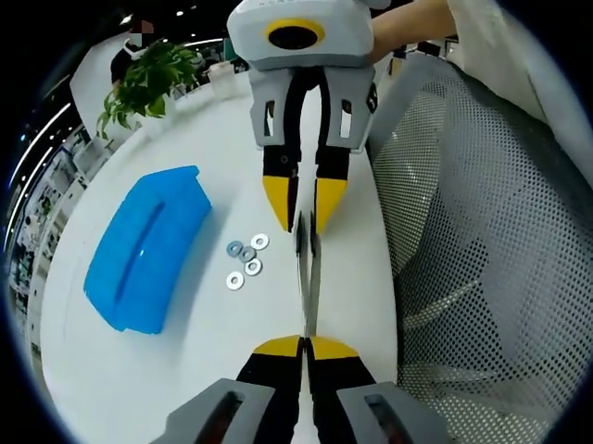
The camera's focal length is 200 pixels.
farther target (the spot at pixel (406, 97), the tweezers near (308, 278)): spot at pixel (406, 97)
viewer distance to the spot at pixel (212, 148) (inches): 11
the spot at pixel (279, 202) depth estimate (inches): 6
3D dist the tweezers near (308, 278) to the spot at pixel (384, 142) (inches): 8
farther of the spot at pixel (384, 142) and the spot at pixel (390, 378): spot at pixel (384, 142)
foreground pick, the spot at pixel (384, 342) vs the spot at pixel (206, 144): spot at pixel (384, 342)
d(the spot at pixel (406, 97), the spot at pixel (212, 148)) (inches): 13
